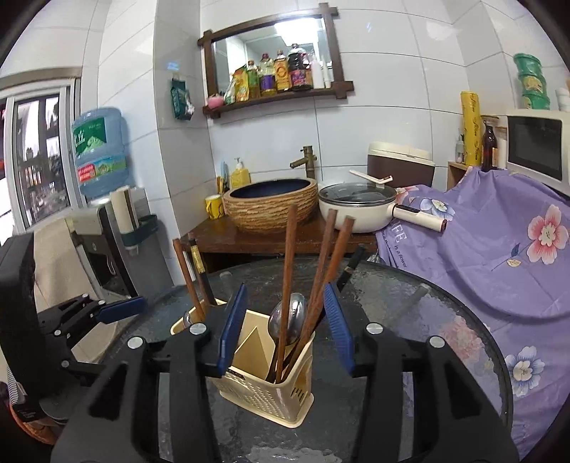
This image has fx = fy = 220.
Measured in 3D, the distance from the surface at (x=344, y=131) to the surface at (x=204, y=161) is 73.8 centimetres.
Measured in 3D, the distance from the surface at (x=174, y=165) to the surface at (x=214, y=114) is 38.7 centimetres.
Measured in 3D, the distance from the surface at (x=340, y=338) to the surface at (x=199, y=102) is 126.2 centimetres.
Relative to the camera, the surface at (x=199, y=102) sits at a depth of 98.0 centimetres.
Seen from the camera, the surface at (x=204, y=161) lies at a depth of 108.1 centimetres.
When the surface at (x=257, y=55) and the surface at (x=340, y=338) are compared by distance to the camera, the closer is the surface at (x=340, y=338).
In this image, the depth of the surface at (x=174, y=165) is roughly 85.7 centimetres.
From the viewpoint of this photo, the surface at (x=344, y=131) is 96.3 centimetres away.
